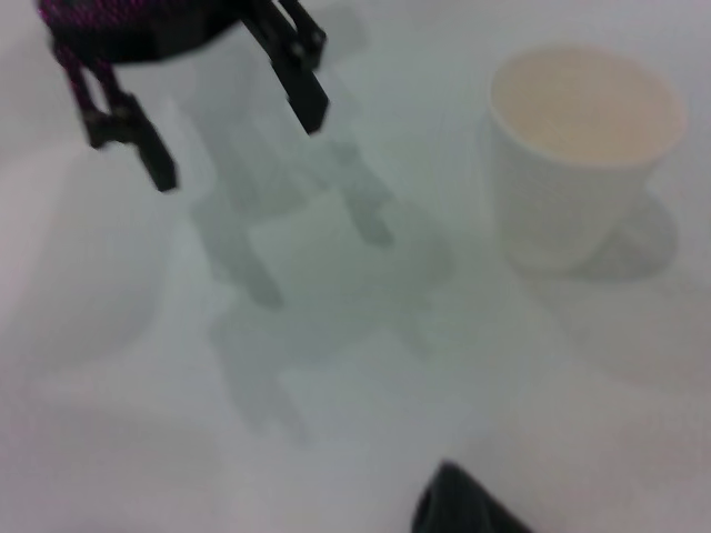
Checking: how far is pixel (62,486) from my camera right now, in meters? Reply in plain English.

The camera sees pixel (62,486) at a depth of 0.271 m.

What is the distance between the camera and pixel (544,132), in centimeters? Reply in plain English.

Pixel (544,132) is at a depth of 29.2 cm.

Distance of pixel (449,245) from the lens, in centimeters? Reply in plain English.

Seen from the camera, pixel (449,245) lies at a depth of 32.8 cm.

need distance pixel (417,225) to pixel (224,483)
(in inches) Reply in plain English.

A straight line from pixel (417,225) to pixel (224,483) would be 5.9 in long.

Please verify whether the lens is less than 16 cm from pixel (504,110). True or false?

False

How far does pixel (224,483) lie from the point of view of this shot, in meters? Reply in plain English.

Measured from the camera, pixel (224,483) is 0.270 m away.

